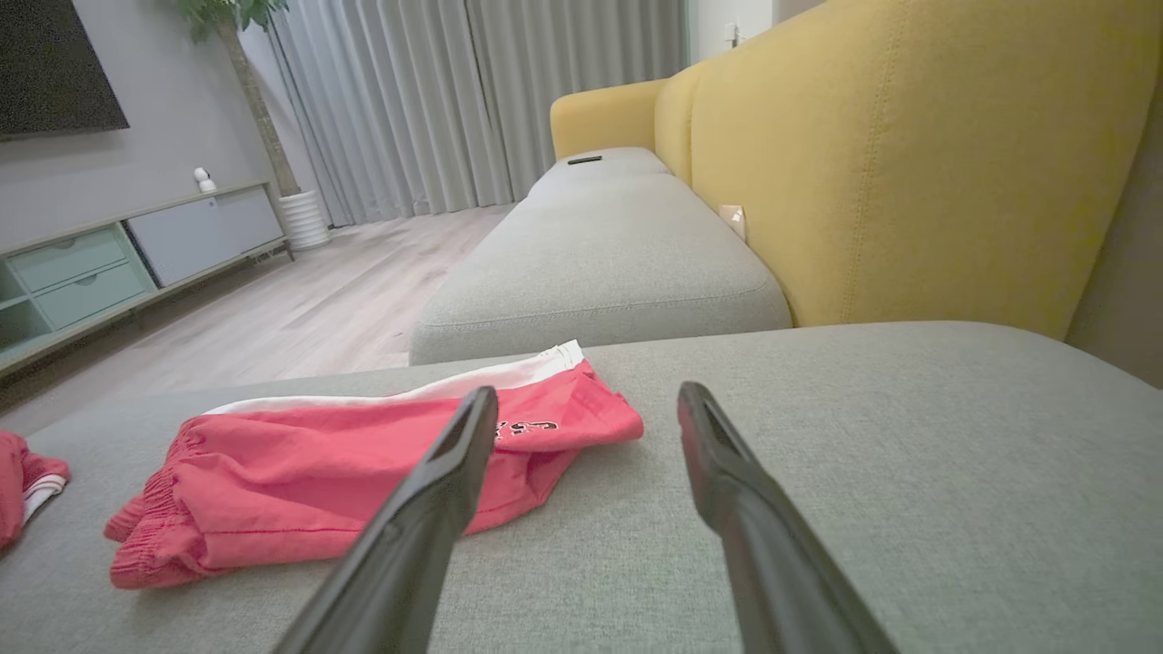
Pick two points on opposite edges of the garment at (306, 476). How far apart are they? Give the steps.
Real span ≈ 30.1 cm
Endpoints: (122, 509), (638, 417)
Span in pixels = √((638 − 122)² + (509 − 417)²) = 524 px
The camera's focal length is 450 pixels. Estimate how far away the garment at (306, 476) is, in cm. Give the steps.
Distance = focal length × real span / span in pixels = 450 × 30.1 / 524 = 25.8 cm
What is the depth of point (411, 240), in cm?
286.0
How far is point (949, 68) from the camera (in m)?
0.404
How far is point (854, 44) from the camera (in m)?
0.453
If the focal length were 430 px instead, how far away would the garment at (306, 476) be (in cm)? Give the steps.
Distance = focal length × real span / span in pixels = 430 × 30.1 / 524 = 24.7 cm
